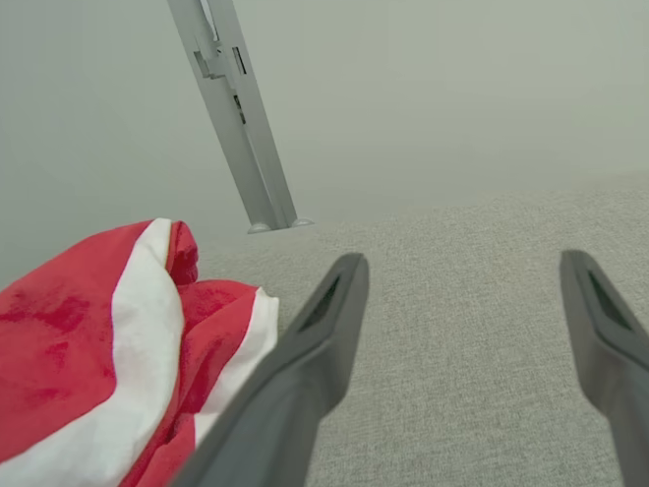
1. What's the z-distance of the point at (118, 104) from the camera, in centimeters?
75.0 cm
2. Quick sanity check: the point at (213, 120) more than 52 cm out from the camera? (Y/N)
Y
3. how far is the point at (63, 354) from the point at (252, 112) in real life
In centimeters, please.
51.9 cm
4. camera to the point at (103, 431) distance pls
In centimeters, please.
22.8 cm
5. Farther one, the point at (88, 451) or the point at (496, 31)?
the point at (496, 31)
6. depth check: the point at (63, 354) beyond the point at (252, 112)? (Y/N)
N
